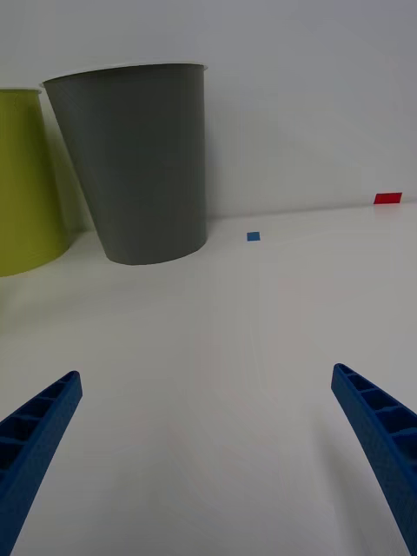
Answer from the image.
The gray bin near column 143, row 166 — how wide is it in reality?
16.5 centimetres
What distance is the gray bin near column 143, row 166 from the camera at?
39.8 centimetres
